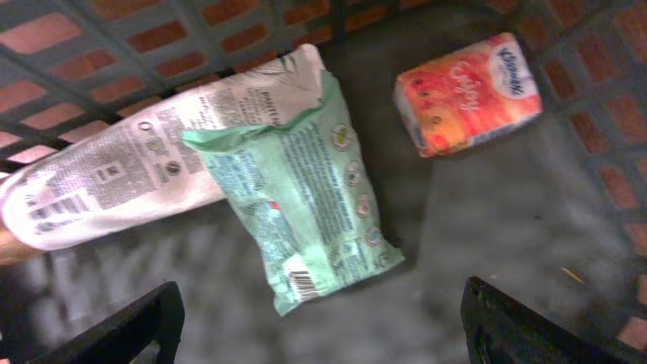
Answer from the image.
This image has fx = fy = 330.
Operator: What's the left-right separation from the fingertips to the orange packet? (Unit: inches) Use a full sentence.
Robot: The lateral offset of the orange packet from the gripper fingertips is 3.2 inches to the right.
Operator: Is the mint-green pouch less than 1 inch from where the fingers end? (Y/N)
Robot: N.
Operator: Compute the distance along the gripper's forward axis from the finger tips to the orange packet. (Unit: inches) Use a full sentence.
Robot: Depth-wise, along the approach, the orange packet lies in front of the fingers by 4.7 inches.
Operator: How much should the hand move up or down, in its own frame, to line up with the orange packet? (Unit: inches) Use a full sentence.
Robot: To line the gripper up with the orange packet in its own frame, it must move 1.3 inches up.
